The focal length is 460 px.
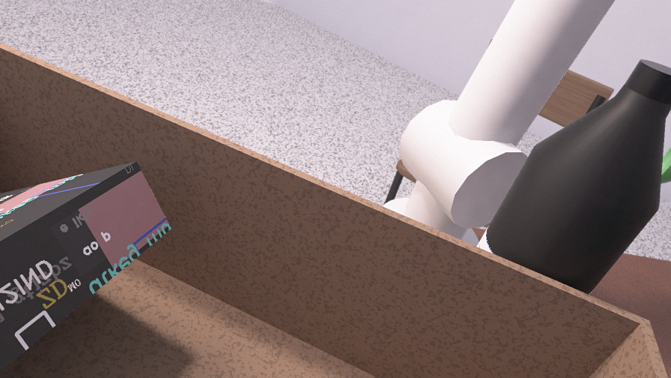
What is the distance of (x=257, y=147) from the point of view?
2.256 metres

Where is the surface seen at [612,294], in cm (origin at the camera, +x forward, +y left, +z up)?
(61.4, -37.0, -14.1)

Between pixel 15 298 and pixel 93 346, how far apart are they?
0.146 m

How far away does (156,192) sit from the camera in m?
0.401

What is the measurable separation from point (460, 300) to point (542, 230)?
3.10 inches

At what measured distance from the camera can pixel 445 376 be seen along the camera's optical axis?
0.384 m

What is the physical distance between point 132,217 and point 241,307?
0.158 m

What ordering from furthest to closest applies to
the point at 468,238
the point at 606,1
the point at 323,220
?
1. the point at 468,238
2. the point at 606,1
3. the point at 323,220

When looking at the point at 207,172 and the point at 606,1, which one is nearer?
the point at 207,172

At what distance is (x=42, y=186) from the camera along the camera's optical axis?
0.363 m

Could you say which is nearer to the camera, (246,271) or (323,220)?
(323,220)

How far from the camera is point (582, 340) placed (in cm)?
32.2

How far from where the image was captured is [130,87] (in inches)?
95.36

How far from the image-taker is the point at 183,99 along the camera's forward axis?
2463 millimetres

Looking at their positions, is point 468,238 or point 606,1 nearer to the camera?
point 606,1

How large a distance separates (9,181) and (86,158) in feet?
0.407

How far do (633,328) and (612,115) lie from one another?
0.466 feet

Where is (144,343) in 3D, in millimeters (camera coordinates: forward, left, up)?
(384, 160, -129)

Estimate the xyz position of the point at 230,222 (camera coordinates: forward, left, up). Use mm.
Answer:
(387, 89, -28)

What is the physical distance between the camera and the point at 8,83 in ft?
1.315

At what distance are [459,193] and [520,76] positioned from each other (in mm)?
123

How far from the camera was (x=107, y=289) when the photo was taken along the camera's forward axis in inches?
16.43

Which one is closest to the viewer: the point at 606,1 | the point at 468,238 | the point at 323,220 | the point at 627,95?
the point at 627,95
